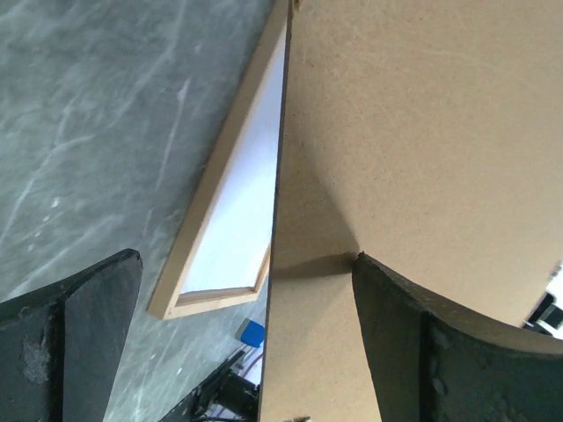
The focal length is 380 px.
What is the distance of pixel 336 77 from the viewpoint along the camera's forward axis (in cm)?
11.8

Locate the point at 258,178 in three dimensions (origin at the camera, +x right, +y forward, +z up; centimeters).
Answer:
(-3.4, 53.6, 4.5)

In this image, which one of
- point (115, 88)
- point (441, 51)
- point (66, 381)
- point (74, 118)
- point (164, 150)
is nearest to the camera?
point (66, 381)

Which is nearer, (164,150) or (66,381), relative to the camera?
(66,381)

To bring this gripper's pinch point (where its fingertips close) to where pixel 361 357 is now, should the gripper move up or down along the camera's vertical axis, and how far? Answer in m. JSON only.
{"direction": "down", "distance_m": 0.049}

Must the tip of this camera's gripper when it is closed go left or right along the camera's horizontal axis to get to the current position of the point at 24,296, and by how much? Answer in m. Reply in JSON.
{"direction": "left", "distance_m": 0.050}

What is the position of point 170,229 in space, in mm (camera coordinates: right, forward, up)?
(-109, 365, -18)

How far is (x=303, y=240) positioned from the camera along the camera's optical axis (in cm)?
13.7

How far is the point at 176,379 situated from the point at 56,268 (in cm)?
33.6

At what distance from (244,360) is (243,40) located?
67.6cm

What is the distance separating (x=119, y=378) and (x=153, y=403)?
0.129 m

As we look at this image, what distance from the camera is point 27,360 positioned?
0.242 ft

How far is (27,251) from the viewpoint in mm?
219

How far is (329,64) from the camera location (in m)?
0.116

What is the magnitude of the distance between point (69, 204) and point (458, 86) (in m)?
0.227

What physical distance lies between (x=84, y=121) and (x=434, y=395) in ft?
0.757

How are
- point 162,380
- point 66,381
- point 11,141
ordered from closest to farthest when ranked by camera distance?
point 66,381
point 11,141
point 162,380

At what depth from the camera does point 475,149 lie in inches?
6.01

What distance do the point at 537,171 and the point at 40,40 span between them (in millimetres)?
244

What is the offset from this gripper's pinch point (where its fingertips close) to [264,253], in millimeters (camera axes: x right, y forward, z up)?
(-18, 552, -60)

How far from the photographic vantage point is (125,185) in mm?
281

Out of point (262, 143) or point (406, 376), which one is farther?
point (262, 143)

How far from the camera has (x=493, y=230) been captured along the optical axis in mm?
176

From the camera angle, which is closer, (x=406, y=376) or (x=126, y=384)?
(x=406, y=376)

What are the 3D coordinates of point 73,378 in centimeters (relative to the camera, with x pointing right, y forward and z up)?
(-5.3, 9.3, -4.3)

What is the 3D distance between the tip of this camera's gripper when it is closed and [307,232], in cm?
2.9

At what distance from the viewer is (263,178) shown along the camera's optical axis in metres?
0.555
